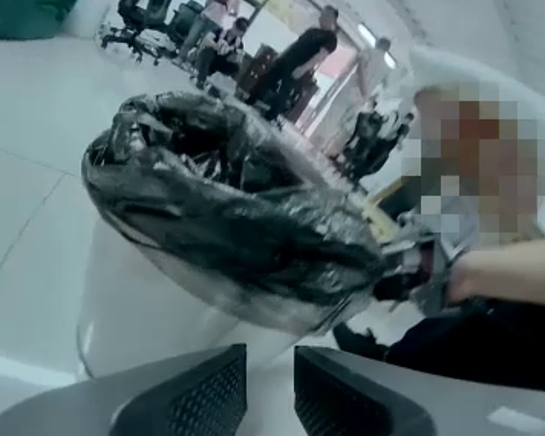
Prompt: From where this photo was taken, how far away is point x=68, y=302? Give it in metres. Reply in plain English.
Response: Point x=68, y=302 has a depth from the camera of 0.257 metres.

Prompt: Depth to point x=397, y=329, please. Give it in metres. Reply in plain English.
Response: The estimated depth of point x=397, y=329 from the camera is 0.885 metres.

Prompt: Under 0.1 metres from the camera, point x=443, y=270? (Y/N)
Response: N

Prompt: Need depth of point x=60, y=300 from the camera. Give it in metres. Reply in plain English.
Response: The range from the camera to point x=60, y=300 is 0.250 metres.

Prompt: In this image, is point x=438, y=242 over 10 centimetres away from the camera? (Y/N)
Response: Y

